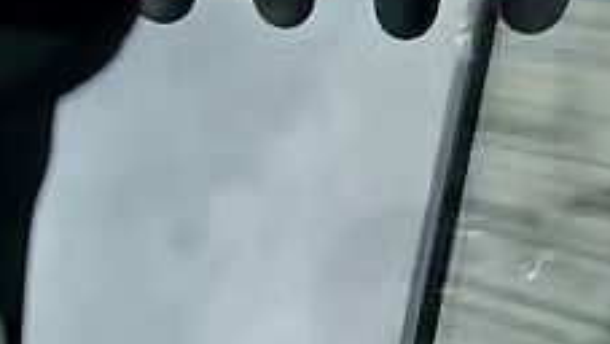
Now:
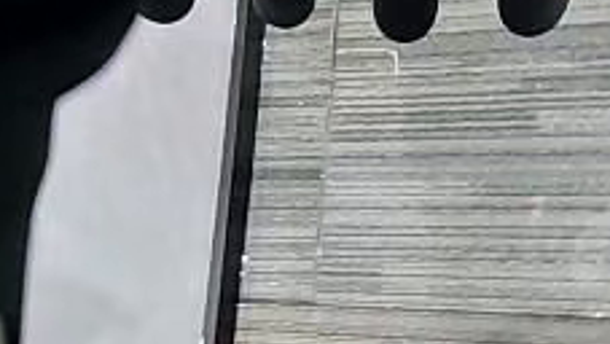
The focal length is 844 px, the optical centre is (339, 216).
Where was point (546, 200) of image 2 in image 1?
out of view
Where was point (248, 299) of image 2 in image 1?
out of view
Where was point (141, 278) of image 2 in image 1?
out of view
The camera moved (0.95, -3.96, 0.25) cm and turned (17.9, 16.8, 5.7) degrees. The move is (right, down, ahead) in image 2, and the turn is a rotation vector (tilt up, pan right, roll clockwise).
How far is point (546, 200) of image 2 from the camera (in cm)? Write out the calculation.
In image 1: out of view, so can't triangulate
Depth ~ 65.4 cm
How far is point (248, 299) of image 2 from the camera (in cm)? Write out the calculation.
In image 1: out of view, so can't triangulate
Depth ~ 71.0 cm
